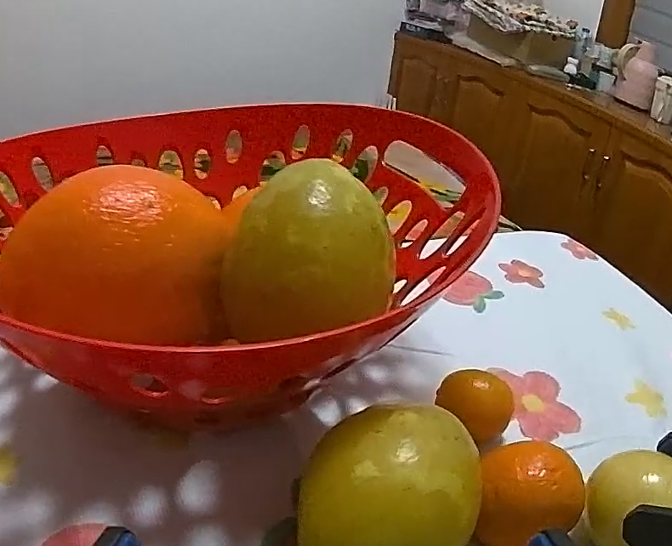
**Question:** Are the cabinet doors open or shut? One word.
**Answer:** Shut

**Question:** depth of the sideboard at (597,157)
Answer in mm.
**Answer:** Roughly 1384 millimetres.

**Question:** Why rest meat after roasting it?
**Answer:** Resting lets the juices settle, so the meat stays moist when it's cut.

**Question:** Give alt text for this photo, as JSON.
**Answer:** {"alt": "A red plastic basket with fruit on a flowery tablecloth, with more fruit beside it and wooden cabinets behind"}

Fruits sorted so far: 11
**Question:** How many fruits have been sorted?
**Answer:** 11 fruits

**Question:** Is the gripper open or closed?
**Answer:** It looks open

